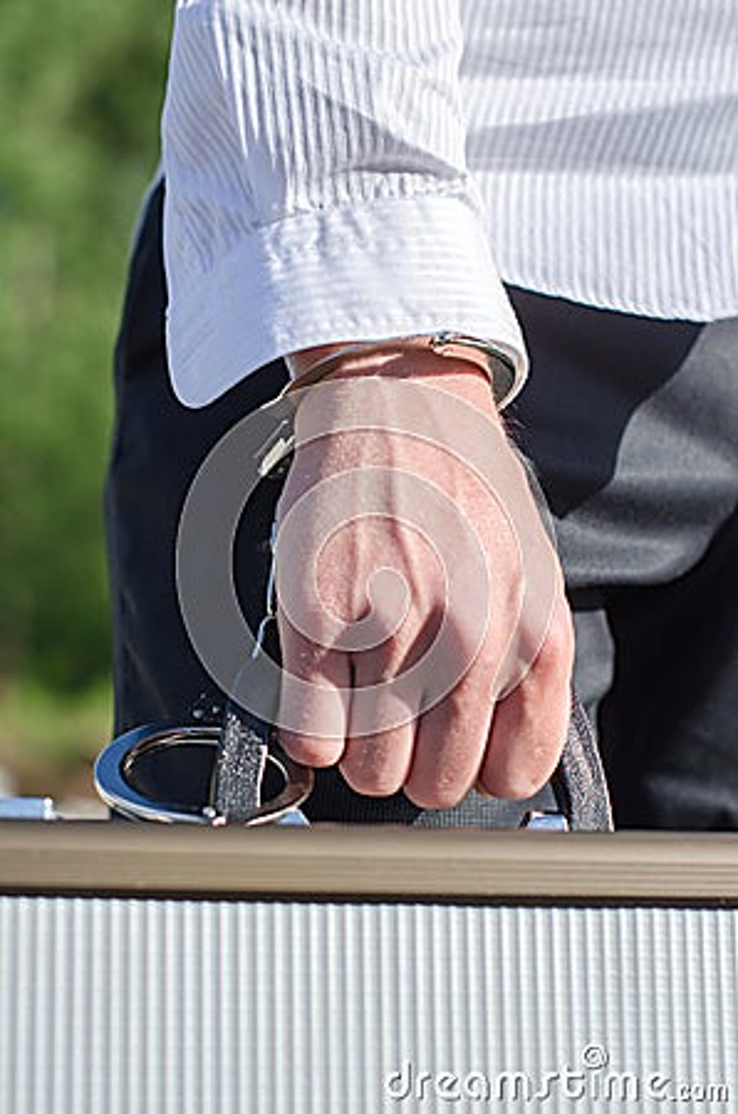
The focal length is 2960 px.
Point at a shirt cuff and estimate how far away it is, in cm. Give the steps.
Position in the image: (333, 288)
Edges: (169, 315), (494, 263)
Size in the image = sqrt((494 - 169)^2 + (315 - 263)^2) = 329 px
Real size ≈ 10.0 cm
Distance from the camera = focal length * real size / size in the image = 2960 * 10.0 / 329 = 90.0 cm
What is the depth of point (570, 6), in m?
1.009
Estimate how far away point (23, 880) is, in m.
0.780
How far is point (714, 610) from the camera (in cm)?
110.2
